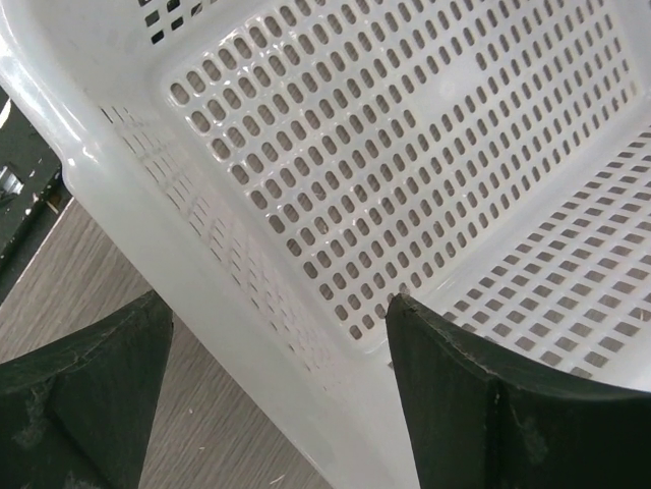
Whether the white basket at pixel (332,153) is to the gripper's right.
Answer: yep
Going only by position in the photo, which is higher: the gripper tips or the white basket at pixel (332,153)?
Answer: the white basket at pixel (332,153)
